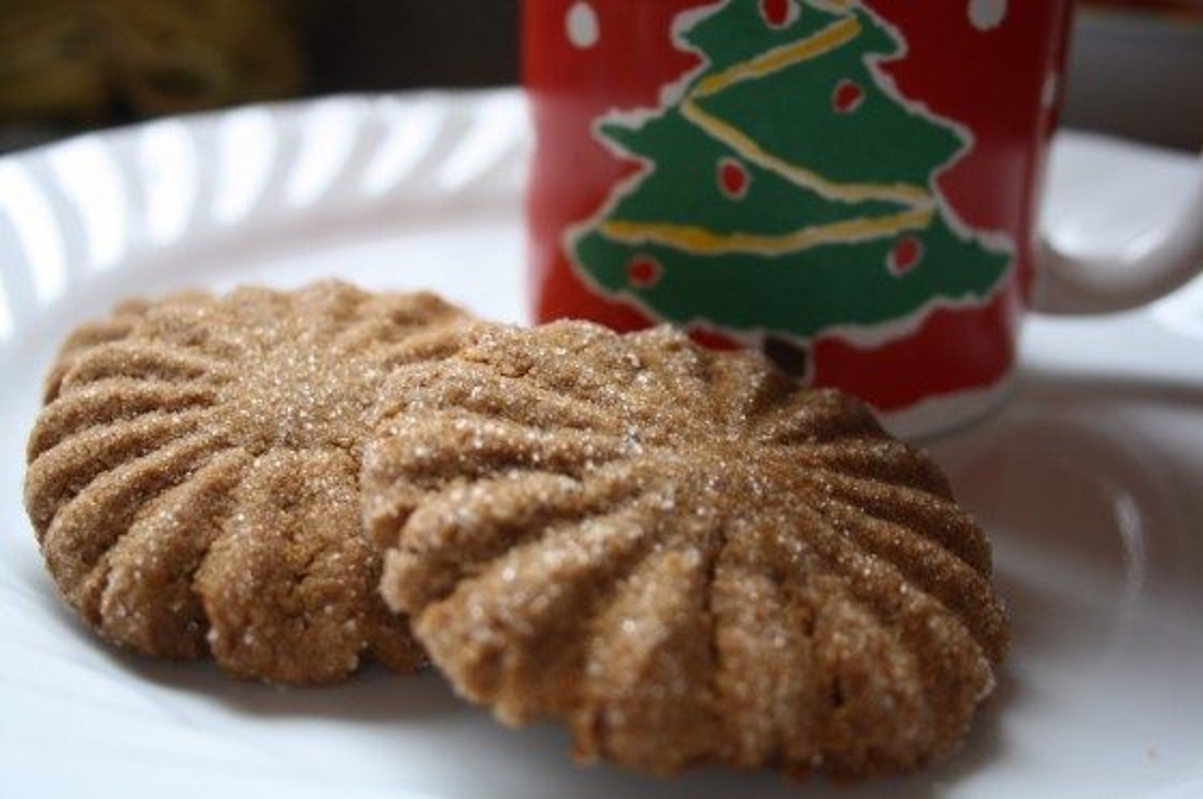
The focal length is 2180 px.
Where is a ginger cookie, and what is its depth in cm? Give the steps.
Position in the image: (679, 555)
Endpoints: (370, 445), (995, 664)
Span in the image = √((995 − 370)² + (664 − 445)²) = 662 px
Real span ≈ 6.8 cm
Distance from the camera = focal length × real span ÷ span in the image = 2180 × 6.8 ÷ 662 = 22.4 cm
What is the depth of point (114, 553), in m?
0.23
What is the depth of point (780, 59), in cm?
26.3
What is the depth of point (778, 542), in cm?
22.7
